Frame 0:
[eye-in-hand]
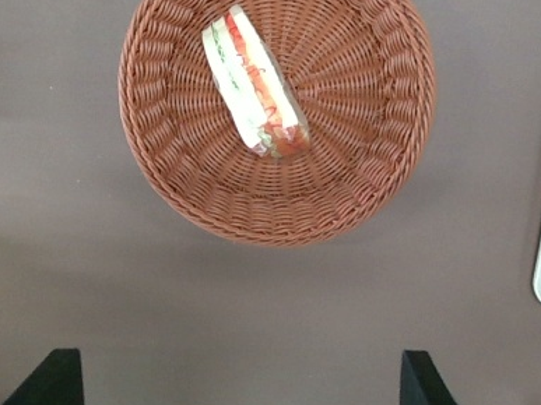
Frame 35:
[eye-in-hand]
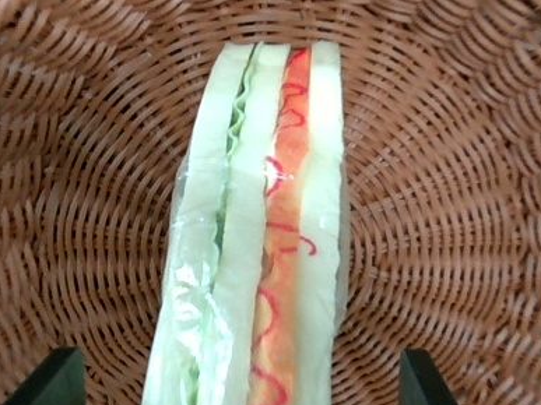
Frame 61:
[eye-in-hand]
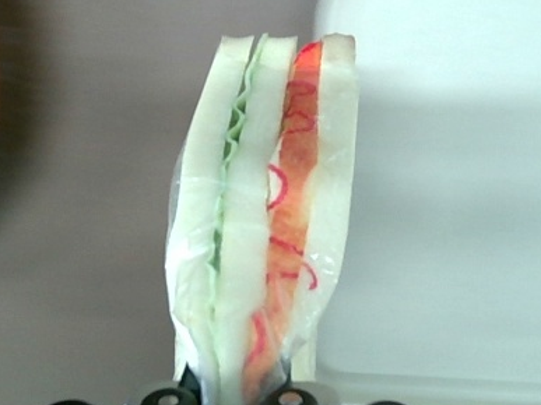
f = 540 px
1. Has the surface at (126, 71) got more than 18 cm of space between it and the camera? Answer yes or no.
yes
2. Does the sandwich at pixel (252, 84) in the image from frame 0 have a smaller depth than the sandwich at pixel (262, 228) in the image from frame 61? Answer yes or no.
no
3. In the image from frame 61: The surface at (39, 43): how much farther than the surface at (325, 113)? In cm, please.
11.7 cm
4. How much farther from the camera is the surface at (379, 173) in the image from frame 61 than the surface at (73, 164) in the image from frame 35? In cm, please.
6.3 cm
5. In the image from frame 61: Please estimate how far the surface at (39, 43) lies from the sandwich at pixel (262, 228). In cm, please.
20.0 cm
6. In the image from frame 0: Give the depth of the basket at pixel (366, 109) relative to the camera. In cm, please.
53.8 cm
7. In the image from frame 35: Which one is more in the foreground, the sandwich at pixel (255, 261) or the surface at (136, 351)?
the sandwich at pixel (255, 261)
